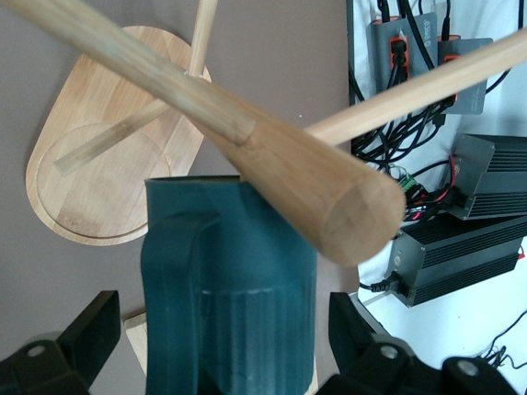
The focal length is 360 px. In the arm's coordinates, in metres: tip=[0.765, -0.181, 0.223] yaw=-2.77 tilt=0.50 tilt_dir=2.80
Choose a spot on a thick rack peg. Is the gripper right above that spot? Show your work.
Thick rack peg: at (299, 174)
Where the gripper would land: (224, 313)
Gap right in the image: about 0.006 m
Gap up in the image: about 0.087 m
Image right, in the arm's axes = (cos(yaw), sin(yaw)) = (cos(-2.77), sin(-2.77)) = (-0.932, -0.363)
Image up, in the arm's axes = (-sin(yaw), cos(yaw)) = (0.363, -0.932)
Move = gap right * image right + gap up * image up = 0.006 * (-0.932, -0.363) + 0.087 * (0.363, -0.932) = (0.026, -0.083) m
New position = tip + move = (0.765, -0.181) + (0.026, -0.083) = (0.791, -0.264) m
Length of the move = sqrt(0.026^2 + (-0.083)^2) = 0.087 m
Lined up (within 0.02 m)? 0.087 >= 0.02, so no
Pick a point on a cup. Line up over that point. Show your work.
Cup: at (234, 293)
Where the gripper would land: (224, 313)
Gap right in the image: about -0.003 m
Gap up in the image: about 0.031 m
Image right, in the arm's axes = (cos(yaw), sin(yaw)) = (cos(-2.77), sin(-2.77)) = (-0.932, -0.363)
Image up, in the arm's axes = (-sin(yaw), cos(yaw)) = (0.363, -0.932)
Move = gap right * image right + gap up * image up = -0.003 * (-0.932, -0.363) + 0.031 * (0.363, -0.932) = (0.014, -0.028) m
New position = tip + move = (0.765, -0.181) + (0.014, -0.028) = (0.779, -0.209) m
Length of the move = sqrt(0.014^2 + (-0.028)^2) = 0.031 m
Already lined up (within 0.02 m)? 0.031 >= 0.02, so no
